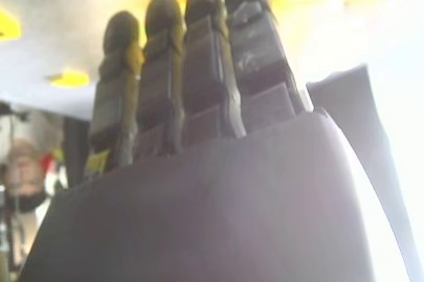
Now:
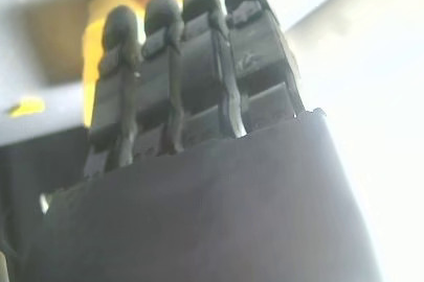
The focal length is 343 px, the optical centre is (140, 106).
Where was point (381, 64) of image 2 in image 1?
out of view
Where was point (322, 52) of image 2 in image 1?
out of view
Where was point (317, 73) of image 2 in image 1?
out of view
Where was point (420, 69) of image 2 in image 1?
out of view
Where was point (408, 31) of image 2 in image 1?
out of view
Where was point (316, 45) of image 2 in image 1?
out of view
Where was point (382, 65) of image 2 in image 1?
out of view
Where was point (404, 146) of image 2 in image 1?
out of view
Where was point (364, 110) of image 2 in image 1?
out of view
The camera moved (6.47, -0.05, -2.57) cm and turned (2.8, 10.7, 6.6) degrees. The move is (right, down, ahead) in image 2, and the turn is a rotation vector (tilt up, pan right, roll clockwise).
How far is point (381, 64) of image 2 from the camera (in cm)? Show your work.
Match in image 1: out of view, so can't triangulate
Depth ≈ 39.4 cm
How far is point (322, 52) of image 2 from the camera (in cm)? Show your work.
Match in image 1: out of view, so can't triangulate
Depth ≈ 47.0 cm
